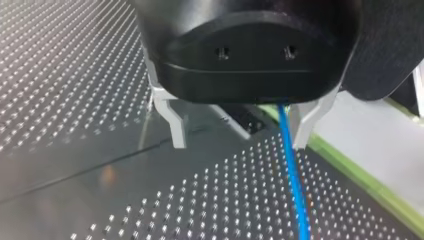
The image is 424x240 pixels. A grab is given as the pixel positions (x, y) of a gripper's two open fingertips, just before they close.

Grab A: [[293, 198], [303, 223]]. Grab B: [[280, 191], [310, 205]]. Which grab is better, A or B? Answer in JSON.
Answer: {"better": "B", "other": "too_narrow"}

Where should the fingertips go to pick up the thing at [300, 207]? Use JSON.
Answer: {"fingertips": [[284, 205], [311, 215]]}

